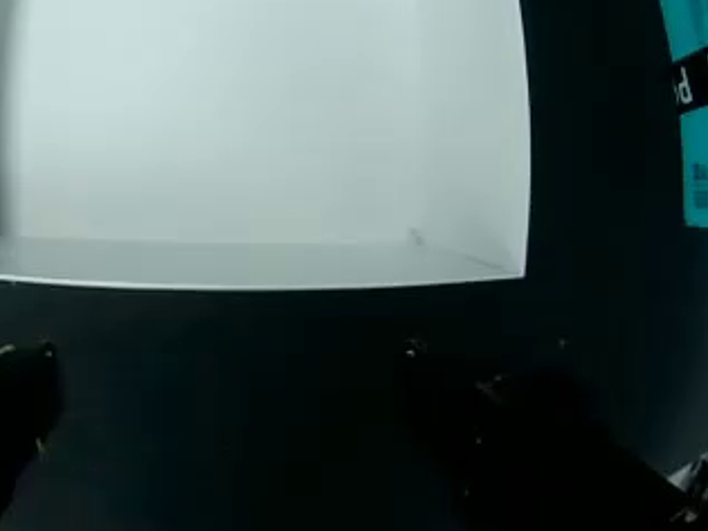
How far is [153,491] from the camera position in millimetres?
356

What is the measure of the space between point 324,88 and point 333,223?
0.330 feet

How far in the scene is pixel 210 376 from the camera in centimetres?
34.9

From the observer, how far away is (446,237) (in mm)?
327

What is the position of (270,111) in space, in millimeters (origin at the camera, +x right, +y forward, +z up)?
(-58, 326, 111)

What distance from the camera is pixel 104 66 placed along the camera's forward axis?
0.941 ft

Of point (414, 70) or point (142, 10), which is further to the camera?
point (414, 70)

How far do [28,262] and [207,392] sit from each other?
0.181m

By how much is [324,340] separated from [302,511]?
171mm

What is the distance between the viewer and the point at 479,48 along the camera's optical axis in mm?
261

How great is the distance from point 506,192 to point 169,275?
180 millimetres

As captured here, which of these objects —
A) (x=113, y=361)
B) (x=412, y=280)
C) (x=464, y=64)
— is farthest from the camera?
(x=113, y=361)

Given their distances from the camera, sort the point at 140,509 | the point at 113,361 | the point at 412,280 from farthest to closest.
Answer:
the point at 140,509 → the point at 113,361 → the point at 412,280

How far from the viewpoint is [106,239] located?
31.1cm

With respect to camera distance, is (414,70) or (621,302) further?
(621,302)

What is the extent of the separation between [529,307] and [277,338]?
227 millimetres

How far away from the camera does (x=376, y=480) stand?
407 millimetres

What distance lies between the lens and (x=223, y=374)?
0.352 metres

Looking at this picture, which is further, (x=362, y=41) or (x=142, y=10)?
(x=362, y=41)

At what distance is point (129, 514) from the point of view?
1.165 ft

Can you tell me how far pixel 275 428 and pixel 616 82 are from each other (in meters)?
0.459

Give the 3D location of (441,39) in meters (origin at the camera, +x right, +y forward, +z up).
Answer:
(0.070, 0.309, 0.156)

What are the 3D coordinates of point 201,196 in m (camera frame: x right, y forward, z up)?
(-0.109, 0.324, 0.048)
